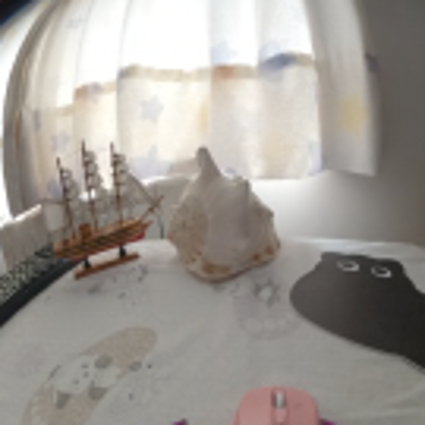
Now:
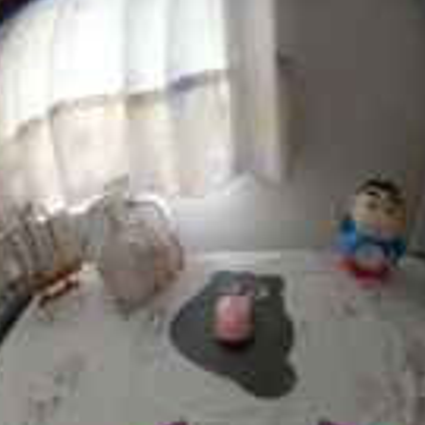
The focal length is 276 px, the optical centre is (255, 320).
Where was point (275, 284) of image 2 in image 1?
[395, 267]
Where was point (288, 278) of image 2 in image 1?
[404, 263]
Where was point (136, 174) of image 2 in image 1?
[217, 149]
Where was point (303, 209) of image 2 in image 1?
[385, 213]
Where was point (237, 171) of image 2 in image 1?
[323, 163]
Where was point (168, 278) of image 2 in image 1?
[268, 252]
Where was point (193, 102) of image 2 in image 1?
[292, 78]
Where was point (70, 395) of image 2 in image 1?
[125, 384]
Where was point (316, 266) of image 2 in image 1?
[424, 256]
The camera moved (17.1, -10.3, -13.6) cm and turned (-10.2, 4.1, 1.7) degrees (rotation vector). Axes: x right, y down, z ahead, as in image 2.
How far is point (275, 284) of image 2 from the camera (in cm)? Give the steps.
Same point in image 1: (395, 267)
Lens distortion: too large to triangulate
Depth ~ 56.5 cm
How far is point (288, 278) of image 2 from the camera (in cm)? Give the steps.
Same point in image 1: (404, 263)
Lens distortion: too large to triangulate
Depth ~ 57.8 cm
